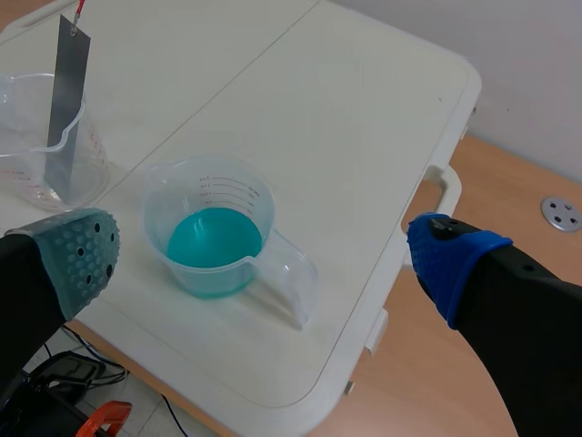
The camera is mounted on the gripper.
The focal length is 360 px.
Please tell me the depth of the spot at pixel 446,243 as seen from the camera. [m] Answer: 0.09 meters
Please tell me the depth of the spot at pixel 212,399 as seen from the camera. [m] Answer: 0.27 meters
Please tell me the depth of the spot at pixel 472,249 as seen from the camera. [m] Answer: 0.09 meters
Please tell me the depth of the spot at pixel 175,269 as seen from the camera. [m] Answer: 0.24 meters
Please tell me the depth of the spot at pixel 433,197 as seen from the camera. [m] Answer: 0.43 meters
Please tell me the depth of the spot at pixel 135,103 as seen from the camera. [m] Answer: 0.41 meters
